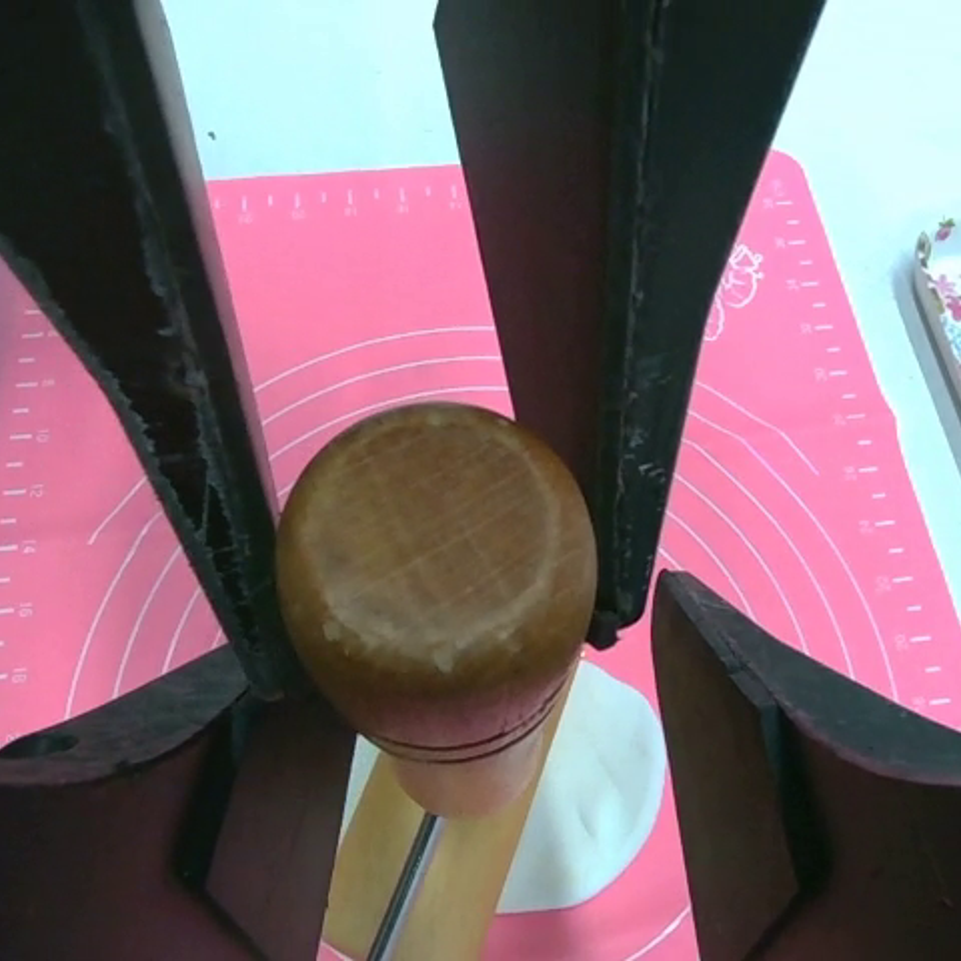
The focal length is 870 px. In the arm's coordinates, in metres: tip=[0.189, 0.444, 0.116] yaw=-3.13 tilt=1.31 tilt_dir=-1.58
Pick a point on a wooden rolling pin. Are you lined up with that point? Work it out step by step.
Wooden rolling pin: at (433, 529)
Where the gripper would land, going straight down: (512, 585)
Offset right in the image: about -0.009 m
Offset up in the image: about -0.022 m, after correcting for the viewing angle (in raw pixels, the point is above the landing spot)
Image right, in the arm's axes = (cos(yaw), sin(yaw)) = (cos(-3.13), sin(-3.13)) = (-1.000, -0.012)
Image up, in the arm's axes = (-sin(yaw), cos(yaw)) = (0.012, -1.000)
Move = offset right * image right + offset up * image up = -0.009 * (-1.000, -0.012) + (-0.022) * (0.012, -1.000) = (0.009, 0.022) m
Target = tip + move = (0.189, 0.444) + (0.009, 0.022) = (0.198, 0.466) m
Length of the move = sqrt(0.009^2 + 0.022^2) = 0.024 m
Lined up (within 0.02 m)? 0.024 >= 0.02, so no
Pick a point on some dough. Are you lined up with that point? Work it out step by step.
Dough: at (603, 775)
Where the gripper would land, going straight down: (512, 585)
Offset right in the image: about 0.031 m
Offset up in the image: about -0.019 m
Image right, in the arm's axes = (cos(yaw), sin(yaw)) = (cos(-3.13), sin(-3.13)) = (-1.000, -0.012)
Image up, in the arm's axes = (-sin(yaw), cos(yaw)) = (0.012, -1.000)
Move = offset right * image right + offset up * image up = 0.031 * (-1.000, -0.012) + (-0.019) * (0.012, -1.000) = (-0.031, 0.019) m
Target = tip + move = (0.189, 0.444) + (-0.031, 0.019) = (0.158, 0.463) m
Length of the move = sqrt((-0.031)^2 + 0.019^2) = 0.036 m
Lined up (within 0.02 m)? 0.036 >= 0.02, so no
